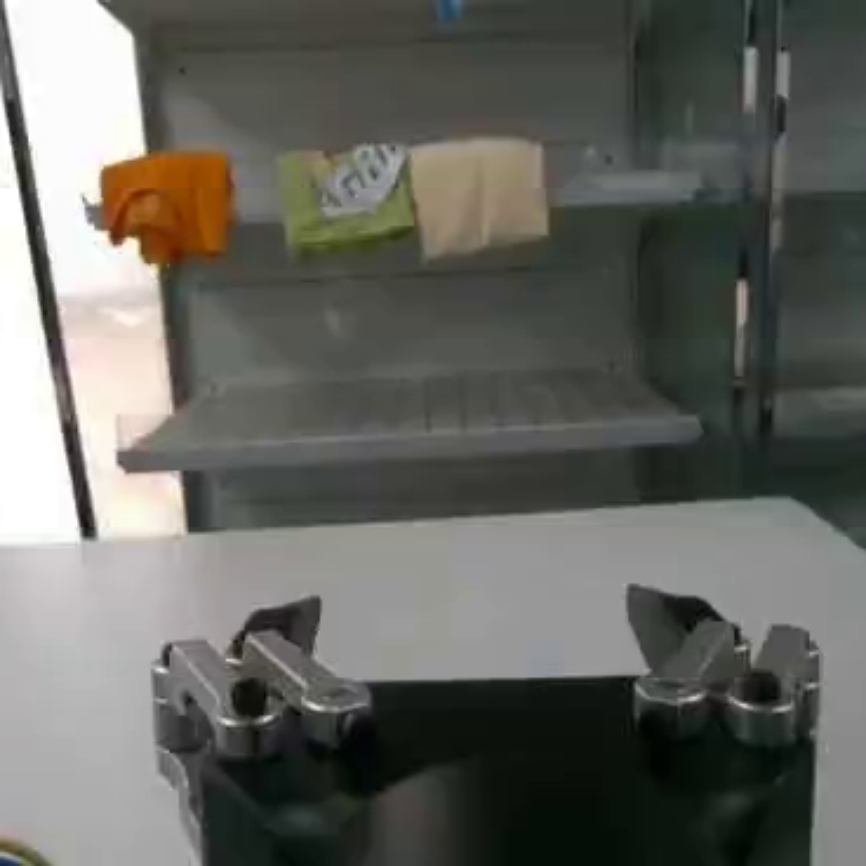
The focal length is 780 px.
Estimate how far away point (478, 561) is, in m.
0.58
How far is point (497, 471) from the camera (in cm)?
157.2
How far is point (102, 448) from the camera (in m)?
1.81
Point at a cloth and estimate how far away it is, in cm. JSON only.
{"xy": [481, 175], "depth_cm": 111.3}
